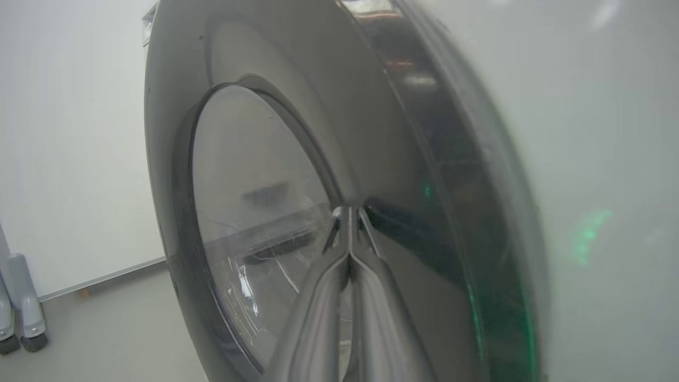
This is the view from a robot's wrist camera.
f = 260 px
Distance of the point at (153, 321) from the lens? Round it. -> 77 centimeters.
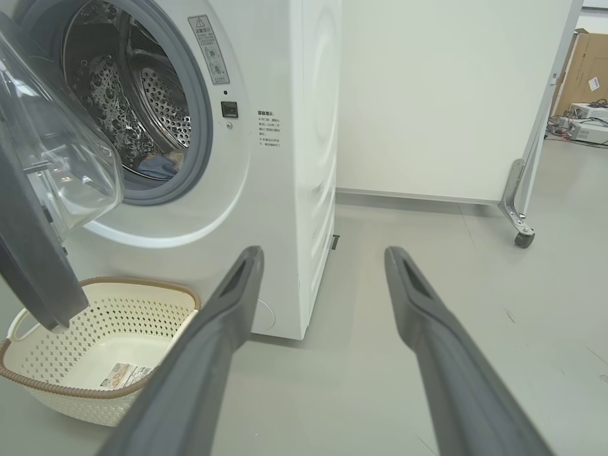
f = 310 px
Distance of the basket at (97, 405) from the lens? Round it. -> 42 centimeters.
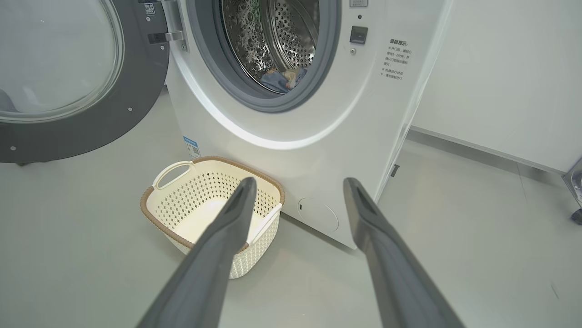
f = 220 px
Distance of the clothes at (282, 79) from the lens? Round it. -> 54 centimeters.
